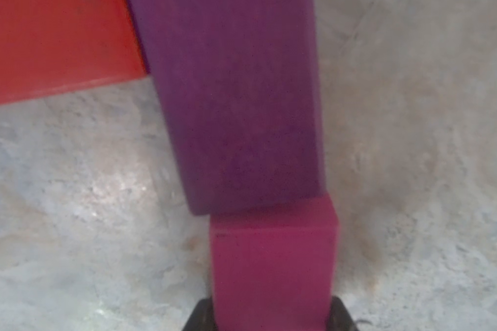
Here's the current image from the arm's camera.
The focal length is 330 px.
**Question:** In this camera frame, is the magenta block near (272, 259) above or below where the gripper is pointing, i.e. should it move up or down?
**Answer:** up

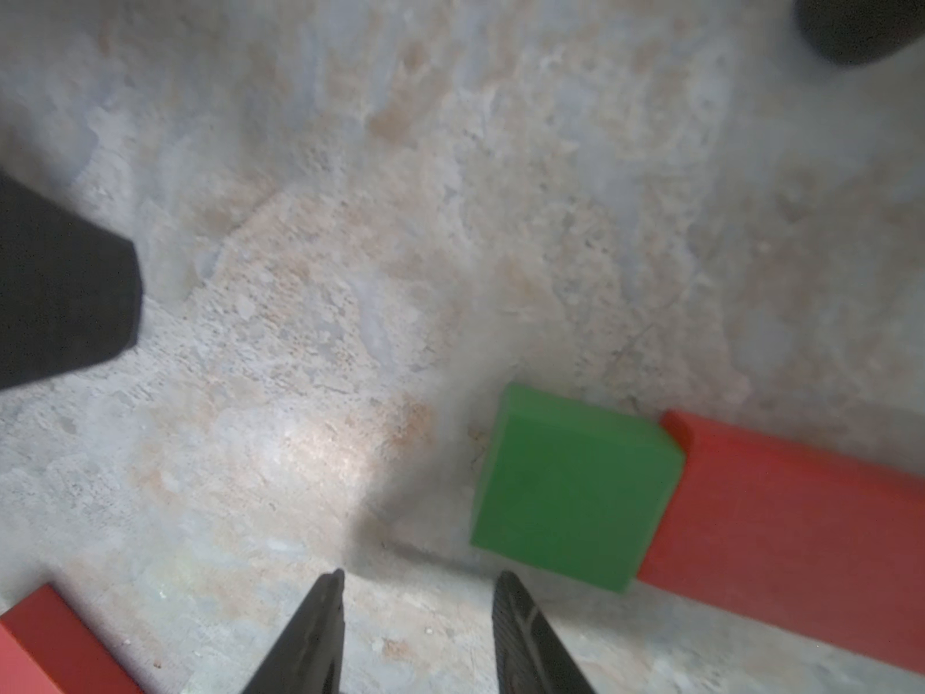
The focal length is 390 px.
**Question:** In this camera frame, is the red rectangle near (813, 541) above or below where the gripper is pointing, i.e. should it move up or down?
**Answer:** up

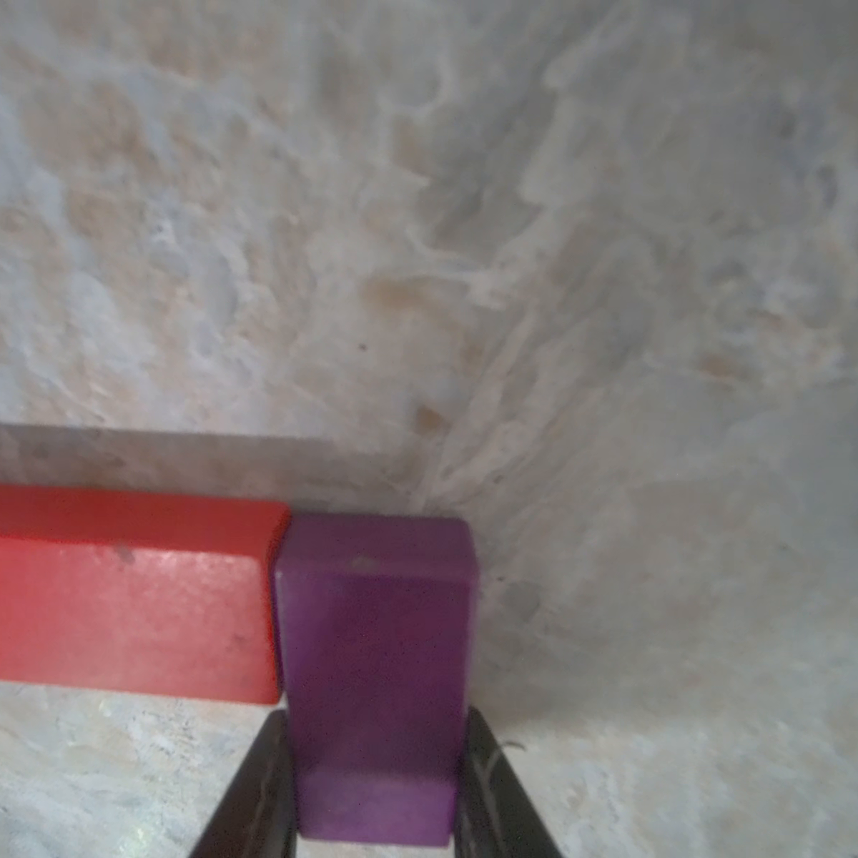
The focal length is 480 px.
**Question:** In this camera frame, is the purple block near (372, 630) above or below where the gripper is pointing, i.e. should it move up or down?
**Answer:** up

